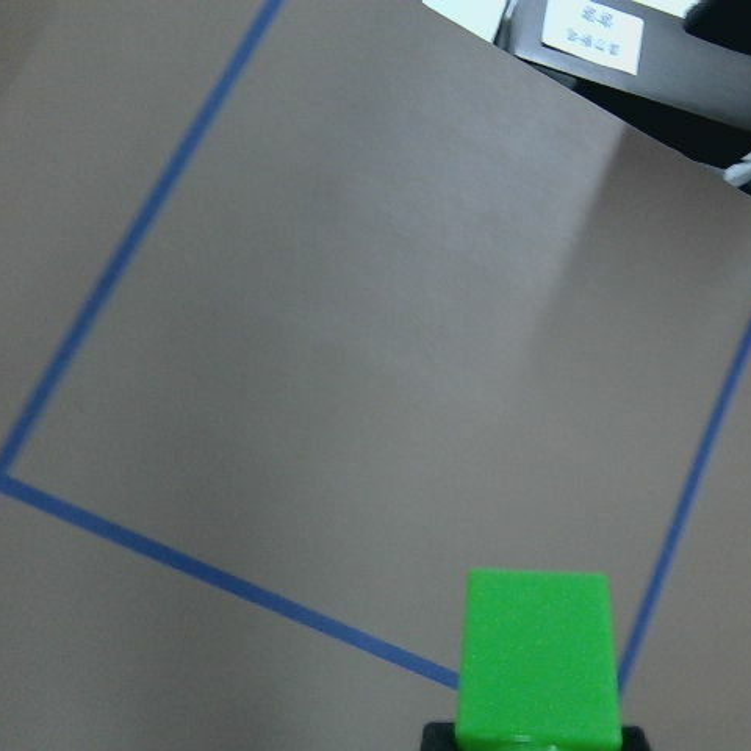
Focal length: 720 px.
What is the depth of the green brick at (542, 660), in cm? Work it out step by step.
Actual size ≈ 3.0 cm
Endpoints: (462, 660), (614, 660)
Size in pixels = 614 - 462 = 152 px
Distance from the camera = focal length * actual size / size in pixels = 720 * 3.0 / 152 = 14.2 cm
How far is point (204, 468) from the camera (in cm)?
43.8
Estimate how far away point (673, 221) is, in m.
0.531
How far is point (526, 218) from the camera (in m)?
0.505
